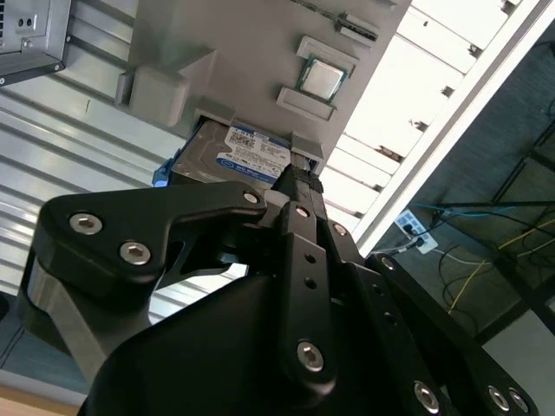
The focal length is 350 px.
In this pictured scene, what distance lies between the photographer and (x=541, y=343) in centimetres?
142.6

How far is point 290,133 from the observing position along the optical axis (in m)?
0.349

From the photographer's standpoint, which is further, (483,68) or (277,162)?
(483,68)

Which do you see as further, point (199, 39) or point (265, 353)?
point (199, 39)

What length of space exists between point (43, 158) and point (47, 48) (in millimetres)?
124

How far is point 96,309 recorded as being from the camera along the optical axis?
7.1 centimetres

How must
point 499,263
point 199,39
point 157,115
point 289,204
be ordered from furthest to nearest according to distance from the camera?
point 499,263
point 199,39
point 157,115
point 289,204

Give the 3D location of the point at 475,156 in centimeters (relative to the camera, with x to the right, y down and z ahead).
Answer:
(72.1, -17.7, 123.3)

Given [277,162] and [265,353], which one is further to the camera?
[277,162]

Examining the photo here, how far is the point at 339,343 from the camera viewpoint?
0.084 m

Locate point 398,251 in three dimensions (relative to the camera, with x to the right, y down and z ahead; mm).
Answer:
(511, 194, 1435)

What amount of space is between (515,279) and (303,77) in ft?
4.494

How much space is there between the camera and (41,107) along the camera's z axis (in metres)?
0.351

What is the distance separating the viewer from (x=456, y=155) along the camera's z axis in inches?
48.64

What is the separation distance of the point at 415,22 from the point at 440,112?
90 mm

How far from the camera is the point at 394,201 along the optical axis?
0.398m

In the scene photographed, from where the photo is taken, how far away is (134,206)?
0.087 m

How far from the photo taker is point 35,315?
0.082m

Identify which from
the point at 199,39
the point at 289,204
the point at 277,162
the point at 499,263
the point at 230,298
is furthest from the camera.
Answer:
the point at 499,263

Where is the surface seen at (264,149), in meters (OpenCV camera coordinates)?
(-0.011, -0.049, 0.300)

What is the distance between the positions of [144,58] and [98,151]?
11.9 cm

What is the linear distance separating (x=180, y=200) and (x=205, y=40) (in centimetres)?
26.2
